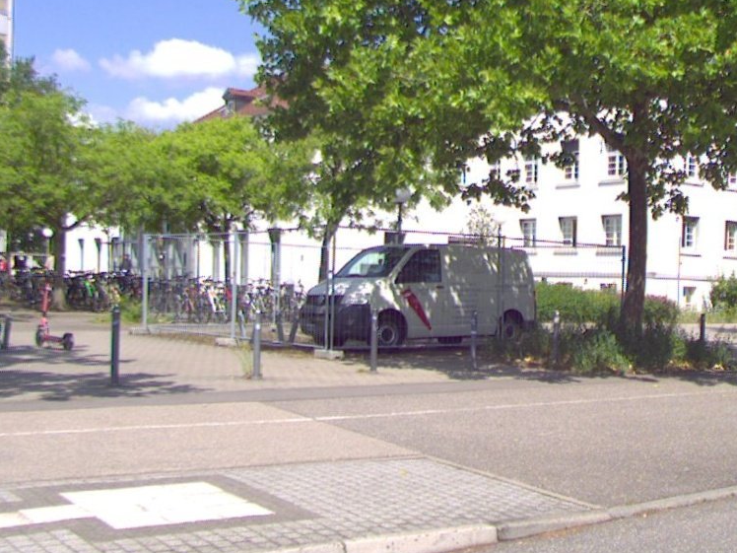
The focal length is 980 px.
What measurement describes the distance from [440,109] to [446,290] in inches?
231

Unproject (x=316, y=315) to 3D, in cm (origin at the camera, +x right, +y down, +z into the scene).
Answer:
(-87, 66, 1719)

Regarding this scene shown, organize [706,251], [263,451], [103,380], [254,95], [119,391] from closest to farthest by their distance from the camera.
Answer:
[263,451] < [119,391] < [103,380] < [254,95] < [706,251]

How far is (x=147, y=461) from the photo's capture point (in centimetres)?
672

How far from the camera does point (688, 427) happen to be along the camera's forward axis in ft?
30.8

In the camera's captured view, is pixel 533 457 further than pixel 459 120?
No

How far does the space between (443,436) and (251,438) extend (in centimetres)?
167

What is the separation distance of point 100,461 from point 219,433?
4.86 feet

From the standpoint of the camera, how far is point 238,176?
1201 inches

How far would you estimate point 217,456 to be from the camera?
7059 millimetres

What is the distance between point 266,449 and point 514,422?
9.31 ft

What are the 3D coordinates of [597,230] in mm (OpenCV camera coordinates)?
(9569, -1860, 40077)

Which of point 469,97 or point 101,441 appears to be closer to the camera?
point 101,441

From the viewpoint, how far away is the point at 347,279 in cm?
1705

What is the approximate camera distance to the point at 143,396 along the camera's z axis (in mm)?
9918

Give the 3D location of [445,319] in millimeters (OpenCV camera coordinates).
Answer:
(1410, 757, 17488)

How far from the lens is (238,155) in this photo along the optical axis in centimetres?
3053

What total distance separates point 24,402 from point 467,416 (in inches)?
161

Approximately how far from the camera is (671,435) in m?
8.75

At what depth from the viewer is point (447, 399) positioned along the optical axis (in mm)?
10628

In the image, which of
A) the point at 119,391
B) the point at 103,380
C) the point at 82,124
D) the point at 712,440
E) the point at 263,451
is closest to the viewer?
the point at 263,451

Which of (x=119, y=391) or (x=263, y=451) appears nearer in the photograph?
(x=263, y=451)

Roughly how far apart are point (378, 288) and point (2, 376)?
648 centimetres
